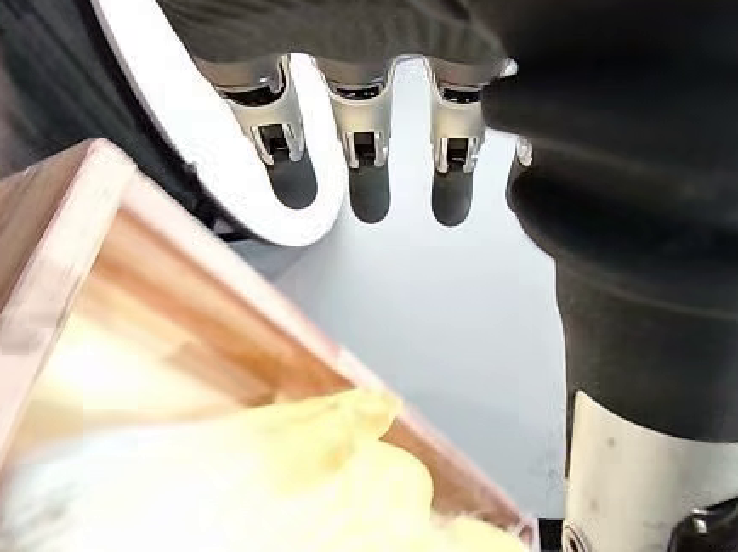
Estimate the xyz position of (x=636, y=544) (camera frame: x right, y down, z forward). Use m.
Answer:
(0.051, 0.051, 0.088)

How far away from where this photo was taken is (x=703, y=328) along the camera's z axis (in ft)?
0.201

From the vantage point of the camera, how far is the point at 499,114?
65 millimetres

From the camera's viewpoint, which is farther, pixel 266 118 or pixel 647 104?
pixel 266 118

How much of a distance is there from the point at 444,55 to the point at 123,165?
15.8 centimetres

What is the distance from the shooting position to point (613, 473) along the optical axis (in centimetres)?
8.3

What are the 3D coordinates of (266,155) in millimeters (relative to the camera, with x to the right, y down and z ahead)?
(-31, -36, 167)

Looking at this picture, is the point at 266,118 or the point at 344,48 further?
the point at 266,118

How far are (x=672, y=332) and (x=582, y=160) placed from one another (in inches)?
1.01

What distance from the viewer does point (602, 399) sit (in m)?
0.078

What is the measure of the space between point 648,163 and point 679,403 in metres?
0.037

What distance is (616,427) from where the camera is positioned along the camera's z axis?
78mm

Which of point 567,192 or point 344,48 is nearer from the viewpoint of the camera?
point 567,192

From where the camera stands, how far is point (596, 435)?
8.3cm

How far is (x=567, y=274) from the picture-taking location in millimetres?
73

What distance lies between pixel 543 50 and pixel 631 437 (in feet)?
0.192

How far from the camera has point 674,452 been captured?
0.073 meters

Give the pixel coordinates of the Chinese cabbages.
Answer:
[206, 517]
